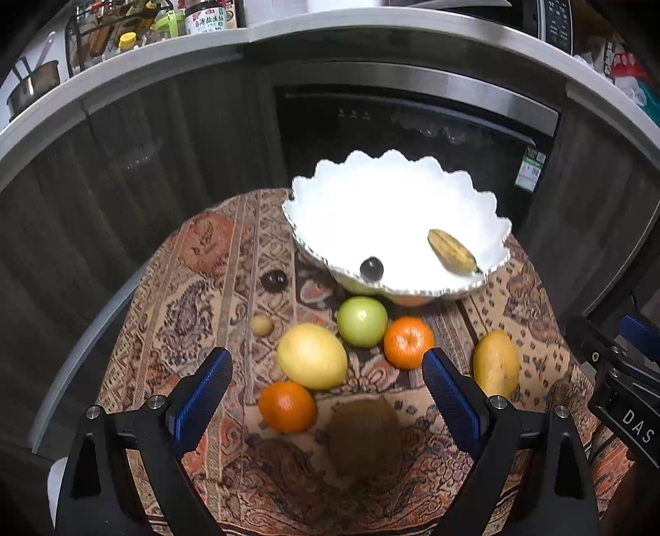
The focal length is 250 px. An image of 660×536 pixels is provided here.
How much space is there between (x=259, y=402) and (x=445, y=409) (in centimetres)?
15.0

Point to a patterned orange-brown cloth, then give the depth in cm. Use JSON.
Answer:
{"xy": [198, 305], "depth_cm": 28.4}

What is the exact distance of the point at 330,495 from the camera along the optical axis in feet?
0.496

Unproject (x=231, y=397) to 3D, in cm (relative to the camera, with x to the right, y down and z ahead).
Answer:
(-8.9, 11.1, 21.1)

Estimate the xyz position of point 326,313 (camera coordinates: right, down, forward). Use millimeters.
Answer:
(1, 36, 272)

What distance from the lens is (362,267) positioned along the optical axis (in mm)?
275

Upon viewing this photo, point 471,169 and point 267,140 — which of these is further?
point 267,140

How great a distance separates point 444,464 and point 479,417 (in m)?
0.161

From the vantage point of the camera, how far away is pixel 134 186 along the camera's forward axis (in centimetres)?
33.3

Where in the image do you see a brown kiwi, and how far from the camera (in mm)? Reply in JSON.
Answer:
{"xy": [365, 437], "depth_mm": 150}

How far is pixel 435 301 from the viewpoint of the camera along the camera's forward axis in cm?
27.0

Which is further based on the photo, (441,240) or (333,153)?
(333,153)

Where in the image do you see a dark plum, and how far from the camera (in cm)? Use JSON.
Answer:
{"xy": [371, 268], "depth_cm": 27.2}

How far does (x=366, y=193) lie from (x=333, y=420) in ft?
1.040

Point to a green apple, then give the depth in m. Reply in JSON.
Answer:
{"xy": [363, 321], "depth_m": 0.220}

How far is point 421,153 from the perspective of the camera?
1.413 feet

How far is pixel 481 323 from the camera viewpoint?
0.245 metres

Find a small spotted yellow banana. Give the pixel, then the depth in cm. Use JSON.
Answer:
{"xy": [451, 251], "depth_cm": 26.5}

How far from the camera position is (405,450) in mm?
173

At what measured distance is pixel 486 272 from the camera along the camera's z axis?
0.710 ft

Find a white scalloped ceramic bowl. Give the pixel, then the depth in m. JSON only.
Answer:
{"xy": [395, 214], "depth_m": 0.357}

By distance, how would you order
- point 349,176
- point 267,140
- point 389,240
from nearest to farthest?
point 389,240, point 349,176, point 267,140

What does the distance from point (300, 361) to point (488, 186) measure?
0.466 m
